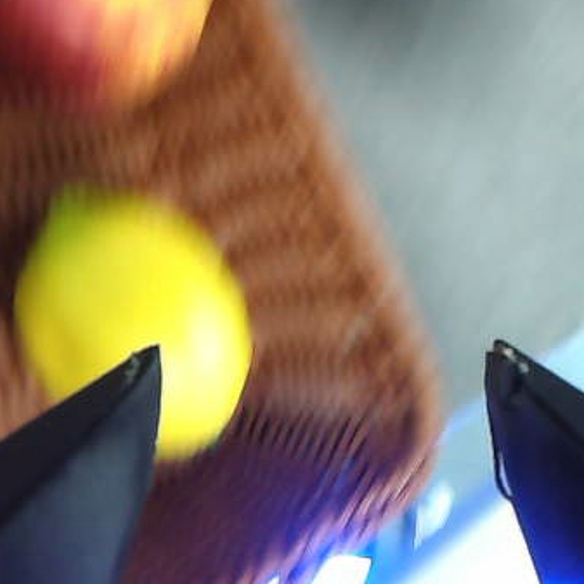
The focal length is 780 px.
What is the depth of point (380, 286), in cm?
26.5
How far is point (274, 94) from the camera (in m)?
0.268
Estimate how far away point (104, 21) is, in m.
0.216
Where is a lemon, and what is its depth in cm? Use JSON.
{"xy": [132, 304], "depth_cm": 22.4}
